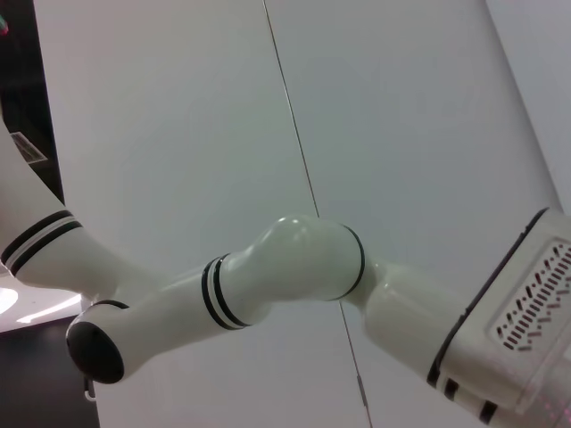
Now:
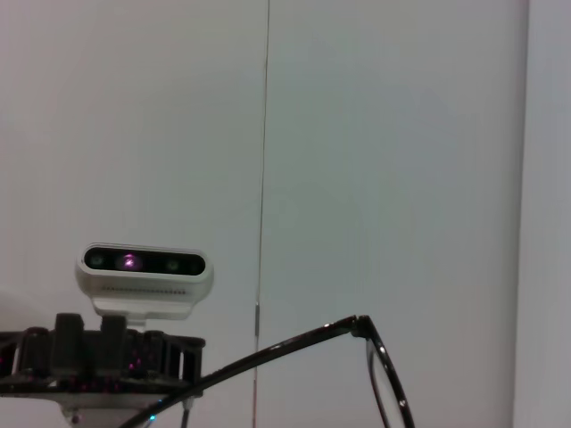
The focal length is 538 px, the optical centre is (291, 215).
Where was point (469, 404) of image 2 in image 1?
out of view
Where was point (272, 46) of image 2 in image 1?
[313, 147]
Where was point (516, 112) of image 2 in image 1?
[536, 137]
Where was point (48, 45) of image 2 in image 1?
[138, 199]
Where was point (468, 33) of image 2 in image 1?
[470, 88]
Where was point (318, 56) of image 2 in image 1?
[353, 143]
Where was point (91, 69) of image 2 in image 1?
[175, 207]
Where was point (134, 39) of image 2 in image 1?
[203, 175]
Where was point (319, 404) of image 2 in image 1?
out of view
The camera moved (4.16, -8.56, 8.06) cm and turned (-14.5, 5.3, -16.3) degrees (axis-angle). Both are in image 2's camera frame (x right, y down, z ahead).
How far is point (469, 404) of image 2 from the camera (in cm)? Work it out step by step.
Same point in image 1: out of view, so can't triangulate
Depth ≈ 71.8 cm
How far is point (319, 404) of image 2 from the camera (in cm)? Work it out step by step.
Same point in image 1: out of view, so can't triangulate
Depth ≈ 68.3 cm
